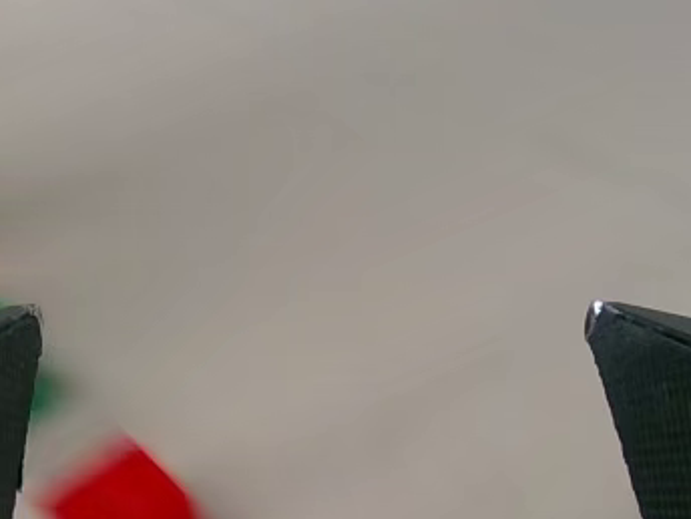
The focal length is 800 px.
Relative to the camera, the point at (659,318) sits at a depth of 9 centimetres.
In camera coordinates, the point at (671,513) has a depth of 9 centimetres.
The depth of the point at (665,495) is 9 centimetres.
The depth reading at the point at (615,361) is 10 centimetres.
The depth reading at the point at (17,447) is 9 centimetres.
